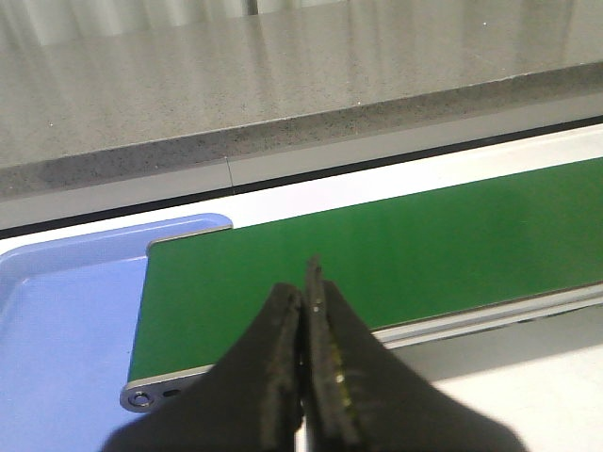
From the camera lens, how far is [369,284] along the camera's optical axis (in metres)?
0.352

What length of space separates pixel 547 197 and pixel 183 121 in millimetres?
422

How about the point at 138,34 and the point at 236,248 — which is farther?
the point at 138,34

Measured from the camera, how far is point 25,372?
0.400 meters

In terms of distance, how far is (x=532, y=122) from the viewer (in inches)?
25.60

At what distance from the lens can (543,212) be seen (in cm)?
40.2

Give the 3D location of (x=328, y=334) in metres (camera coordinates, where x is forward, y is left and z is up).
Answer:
(0.083, -0.005, -0.023)

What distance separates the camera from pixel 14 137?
606mm

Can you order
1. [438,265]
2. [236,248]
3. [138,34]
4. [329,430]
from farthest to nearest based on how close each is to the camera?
[138,34] > [236,248] > [438,265] > [329,430]

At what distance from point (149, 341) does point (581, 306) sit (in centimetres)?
31.2

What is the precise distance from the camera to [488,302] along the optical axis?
0.326 metres

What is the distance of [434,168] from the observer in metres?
0.614

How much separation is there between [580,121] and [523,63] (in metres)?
0.126

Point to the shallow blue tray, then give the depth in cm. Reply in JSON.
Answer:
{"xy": [57, 312], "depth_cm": 45.9}

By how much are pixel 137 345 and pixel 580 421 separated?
0.315 meters

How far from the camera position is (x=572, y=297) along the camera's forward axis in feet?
1.069

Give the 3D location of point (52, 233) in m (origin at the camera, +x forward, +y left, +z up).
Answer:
(0.583, 0.313, -0.035)

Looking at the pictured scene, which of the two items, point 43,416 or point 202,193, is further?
point 202,193
